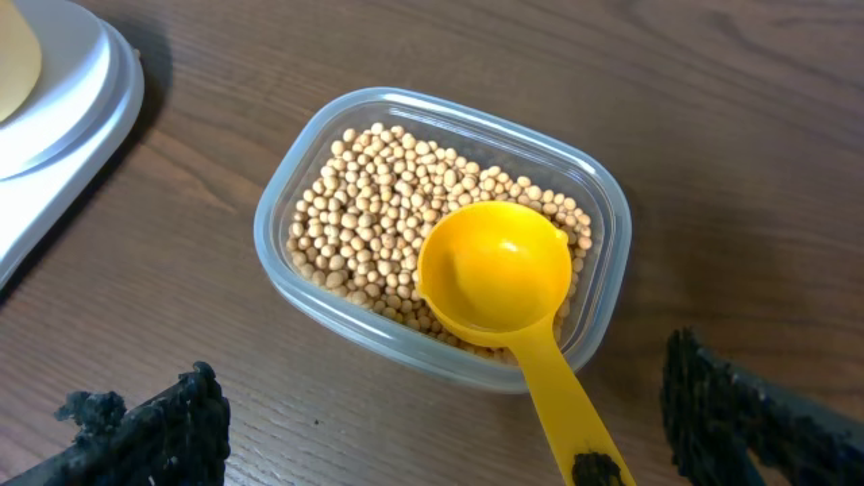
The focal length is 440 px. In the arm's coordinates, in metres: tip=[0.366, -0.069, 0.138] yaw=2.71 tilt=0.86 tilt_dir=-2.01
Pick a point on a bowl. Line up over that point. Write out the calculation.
Bowl: pixel (496, 142)
Going straight down, the gripper lands at: (424, 424)
Error right in the image ≈ 0.033 m
Error up in the image ≈ 0.129 m
Image right, in the arm's axes = (cos(yaw), sin(yaw)) = (cos(2.71), sin(2.71)) = (-0.908, 0.418)
Image up, in the arm's axes = (-sin(yaw), cos(yaw)) = (-0.418, -0.908)
Move = error right × image right + error up × image up = 0.033 × (-0.908, 0.418) + 0.129 × (-0.418, -0.908) = (-0.084, -0.103) m
New position = tip + move = (0.366, -0.069) + (-0.084, -0.103) = (0.282, -0.172) m
Length of the move = √((-0.084)² + (-0.103)²) = 0.133 m
Lined up already (within 0.02 m)? 0.133 ≥ 0.02, so no
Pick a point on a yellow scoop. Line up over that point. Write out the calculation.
Yellow scoop: pixel (493, 267)
Going straight down, the gripper lands at: (424, 424)
Error right in the image ≈ 0.032 m
Error up in the image ≈ 0.070 m
Image right, in the arm's axes = (cos(yaw), sin(yaw)) = (cos(2.71), sin(2.71)) = (-0.908, 0.418)
Image up, in the arm's axes = (-sin(yaw), cos(yaw)) = (-0.418, -0.908)
Move = error right × image right + error up × image up = 0.032 × (-0.908, 0.418) + 0.070 × (-0.418, -0.908) = (-0.058, -0.050) m
New position = tip + move = (0.366, -0.069) + (-0.058, -0.050) = (0.308, -0.119) m
Length of the move = √((-0.058)² + (-0.050)²) = 0.077 m
Lined up already (within 0.02 m)? 0.077 ≥ 0.02, so no
